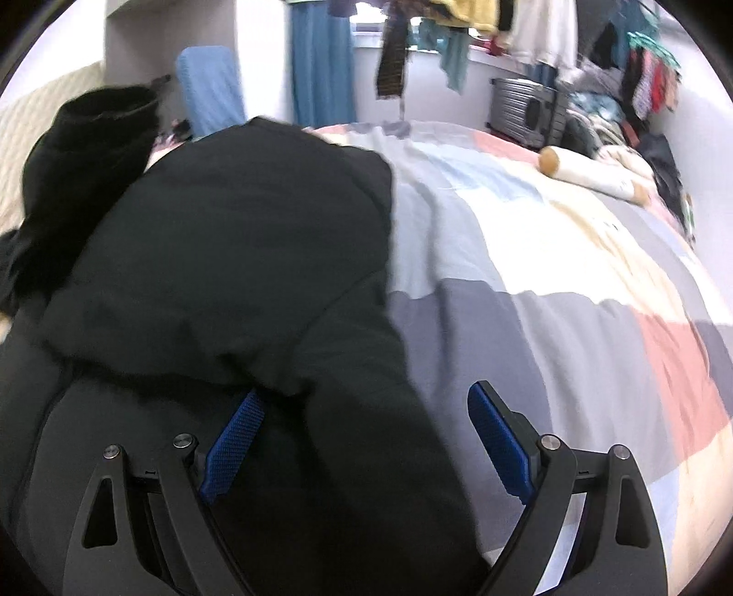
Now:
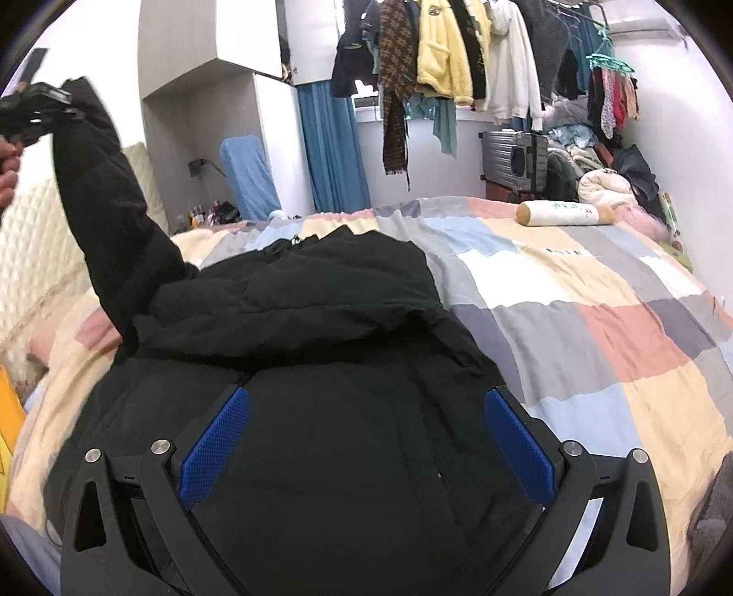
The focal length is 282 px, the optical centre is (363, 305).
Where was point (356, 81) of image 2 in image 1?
[358, 3]
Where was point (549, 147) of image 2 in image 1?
[569, 109]
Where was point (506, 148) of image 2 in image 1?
[522, 98]
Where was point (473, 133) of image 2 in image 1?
[485, 77]
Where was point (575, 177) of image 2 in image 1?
[593, 146]
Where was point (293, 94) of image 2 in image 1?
[287, 12]
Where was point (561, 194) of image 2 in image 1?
hidden
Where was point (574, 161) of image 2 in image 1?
[594, 129]
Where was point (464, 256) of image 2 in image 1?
[468, 194]
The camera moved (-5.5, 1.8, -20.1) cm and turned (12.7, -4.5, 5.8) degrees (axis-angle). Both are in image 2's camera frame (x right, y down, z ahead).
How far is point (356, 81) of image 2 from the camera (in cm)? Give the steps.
Match in image 1: (358, 3)
Lens distortion: too large to triangulate
Estimated depth ≈ 133.2 cm
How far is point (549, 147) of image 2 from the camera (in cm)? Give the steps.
Match in image 1: (569, 109)
Lens distortion: too large to triangulate
Estimated depth ≈ 134.9 cm
